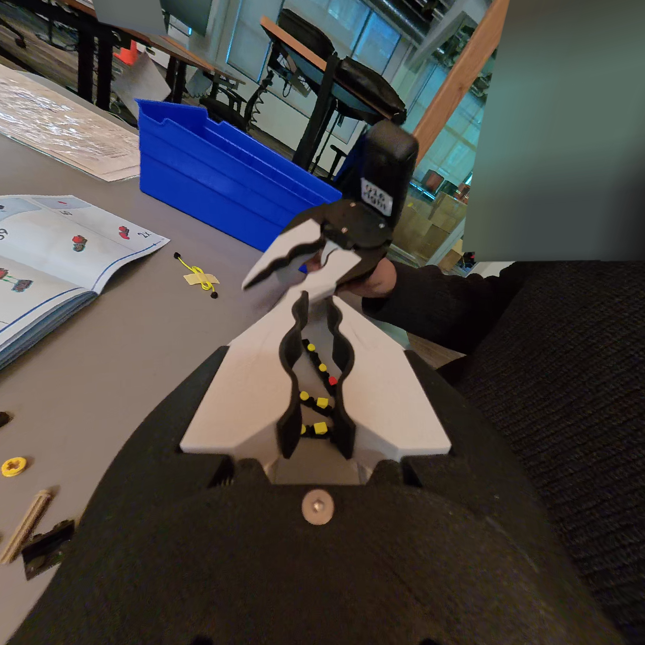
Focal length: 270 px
How far apart are the spot at pixel (219, 327) and the spot at pixel (264, 552) in real space, point to point? (Unit: cm) A rough figure will do. Use a full sentence.
Answer:
The 3D distance between the spot at pixel (219, 327) and the spot at pixel (264, 552) comes to 23 cm.
What's the as-the-crow-flies distance from the spot at pixel (288, 507) to the spot at pixel (551, 510)? (Unit: cm) A rough figure will do. Use a full sentence.
Answer:
The straight-line distance between the spot at pixel (288, 507) and the spot at pixel (551, 510) is 19 cm.
Please tell me whether the spot at pixel (551, 510) or the spot at pixel (229, 23) is farther from the camera. Use a full sentence.
Answer:
Given the spot at pixel (551, 510) and the spot at pixel (229, 23), the farther one from the lens is the spot at pixel (229, 23).
farther from camera: the spot at pixel (582, 306) than the spot at pixel (288, 507)?
Answer:
yes
So is the spot at pixel (376, 172) further from the camera than 32 cm, would you say?
Answer:
no
